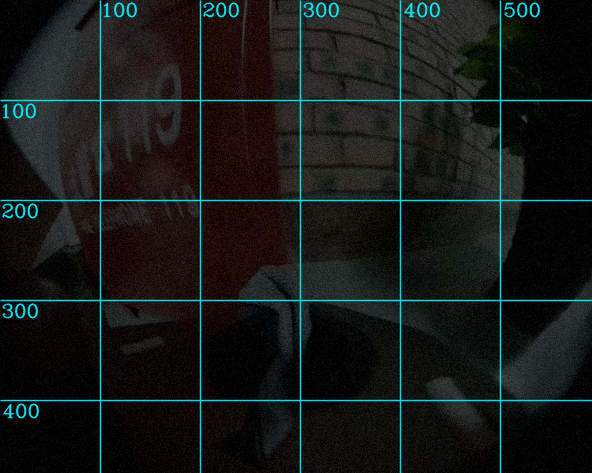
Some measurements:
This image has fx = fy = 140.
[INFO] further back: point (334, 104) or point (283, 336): point (334, 104)
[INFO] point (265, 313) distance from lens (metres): 0.082
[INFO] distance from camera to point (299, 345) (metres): 0.084
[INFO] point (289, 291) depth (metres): 0.092
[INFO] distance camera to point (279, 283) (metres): 0.095
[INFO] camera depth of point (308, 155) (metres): 0.176
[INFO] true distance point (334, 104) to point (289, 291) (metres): 0.225
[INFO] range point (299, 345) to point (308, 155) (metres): 0.208
